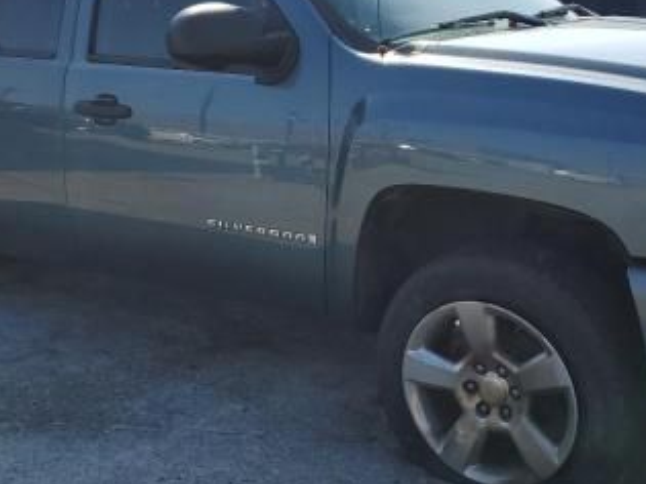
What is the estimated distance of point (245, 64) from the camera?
3.59 meters

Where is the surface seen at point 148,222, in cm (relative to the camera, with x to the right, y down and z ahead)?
(-66, -7, 406)

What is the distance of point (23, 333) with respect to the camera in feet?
16.4

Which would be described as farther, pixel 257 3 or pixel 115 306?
pixel 115 306

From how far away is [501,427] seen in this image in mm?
3314

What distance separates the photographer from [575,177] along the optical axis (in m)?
2.98

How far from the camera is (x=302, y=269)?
3684 mm

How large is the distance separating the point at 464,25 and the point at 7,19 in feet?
6.43

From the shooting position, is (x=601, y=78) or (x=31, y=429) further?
(x=31, y=429)

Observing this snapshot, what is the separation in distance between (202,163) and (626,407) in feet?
5.48

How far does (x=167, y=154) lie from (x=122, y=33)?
571 millimetres

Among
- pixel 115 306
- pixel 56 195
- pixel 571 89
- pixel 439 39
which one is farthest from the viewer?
pixel 115 306

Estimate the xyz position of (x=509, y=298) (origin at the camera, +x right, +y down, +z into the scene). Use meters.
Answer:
(0.55, 0.17, 3.19)

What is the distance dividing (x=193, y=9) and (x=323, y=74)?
0.47m

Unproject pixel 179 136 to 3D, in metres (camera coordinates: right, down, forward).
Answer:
(-0.52, -0.38, 3.87)

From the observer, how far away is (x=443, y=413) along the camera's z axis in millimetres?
3491

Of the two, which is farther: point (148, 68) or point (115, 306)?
point (115, 306)

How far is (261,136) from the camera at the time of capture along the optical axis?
364cm

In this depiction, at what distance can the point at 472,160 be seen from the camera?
316 centimetres

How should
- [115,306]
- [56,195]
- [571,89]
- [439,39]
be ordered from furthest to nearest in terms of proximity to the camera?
[115,306] > [56,195] > [439,39] > [571,89]

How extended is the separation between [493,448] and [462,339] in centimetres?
36

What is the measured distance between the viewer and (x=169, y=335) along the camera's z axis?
16.2ft

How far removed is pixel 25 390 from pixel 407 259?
5.49 feet
